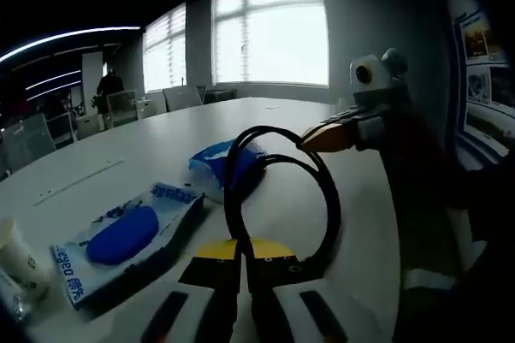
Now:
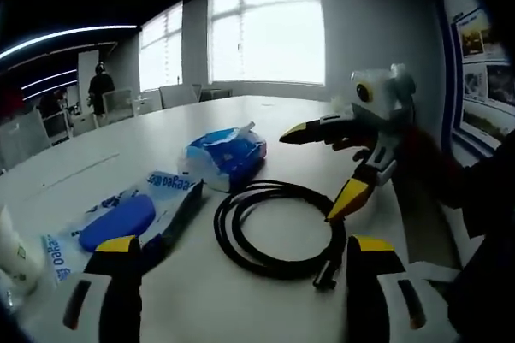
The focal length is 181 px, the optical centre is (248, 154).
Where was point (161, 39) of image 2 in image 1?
[164, 41]
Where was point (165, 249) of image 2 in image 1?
[168, 261]
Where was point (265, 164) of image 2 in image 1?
[266, 174]
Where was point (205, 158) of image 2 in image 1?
[207, 171]
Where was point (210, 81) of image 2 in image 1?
[214, 83]
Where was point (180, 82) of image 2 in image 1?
[184, 83]
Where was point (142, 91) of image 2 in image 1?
[146, 92]
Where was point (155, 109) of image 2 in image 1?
[159, 111]
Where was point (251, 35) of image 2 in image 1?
[255, 36]
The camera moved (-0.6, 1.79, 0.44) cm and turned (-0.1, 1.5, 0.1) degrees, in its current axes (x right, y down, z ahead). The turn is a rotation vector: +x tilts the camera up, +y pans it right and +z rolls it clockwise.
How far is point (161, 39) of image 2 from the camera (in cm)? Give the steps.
Match in image 1: (164, 41)
Lens distortion: too large to triangulate
Depth ≈ 300.6 cm
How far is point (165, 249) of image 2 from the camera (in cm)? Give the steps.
Match in image 1: (168, 261)
Lens distortion: too large to triangulate
Depth ≈ 14.7 cm
